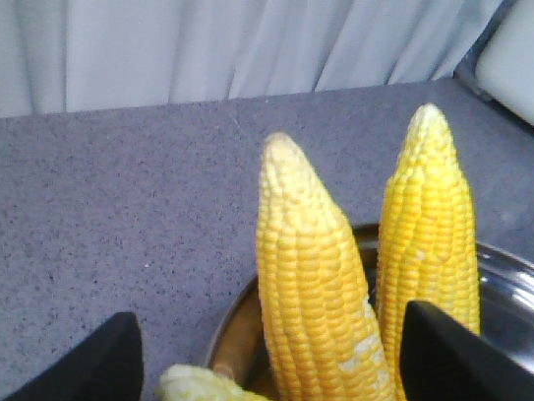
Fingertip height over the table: 20.2 centimeters.
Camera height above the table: 30.4 centimeters.
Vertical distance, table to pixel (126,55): 6.2 centimeters.
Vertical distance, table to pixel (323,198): 19.0 centimeters.
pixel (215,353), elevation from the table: 13.3 centimeters.
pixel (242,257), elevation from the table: 0.0 centimeters.
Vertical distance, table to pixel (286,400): 12.1 centimeters.
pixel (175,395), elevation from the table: 20.2 centimeters.
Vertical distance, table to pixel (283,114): 0.0 centimeters.
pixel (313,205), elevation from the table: 19.0 centimeters.
